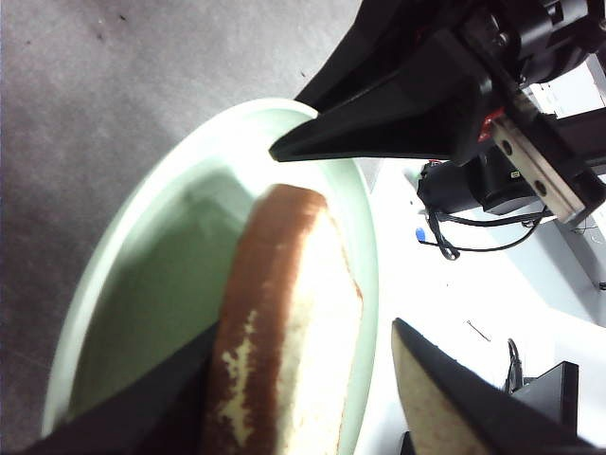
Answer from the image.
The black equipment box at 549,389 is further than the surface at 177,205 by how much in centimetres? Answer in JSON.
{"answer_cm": 21.3}
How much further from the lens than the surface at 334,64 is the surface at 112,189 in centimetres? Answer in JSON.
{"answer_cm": 7.4}
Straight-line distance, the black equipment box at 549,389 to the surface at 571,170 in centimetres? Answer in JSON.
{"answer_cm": 27.7}
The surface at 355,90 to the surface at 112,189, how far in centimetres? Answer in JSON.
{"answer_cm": 16.2}
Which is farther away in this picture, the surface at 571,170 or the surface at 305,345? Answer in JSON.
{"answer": "surface at 571,170"}
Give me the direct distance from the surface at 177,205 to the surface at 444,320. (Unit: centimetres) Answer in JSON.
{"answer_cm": 40.4}
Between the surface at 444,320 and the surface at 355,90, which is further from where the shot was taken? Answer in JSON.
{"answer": "surface at 444,320"}
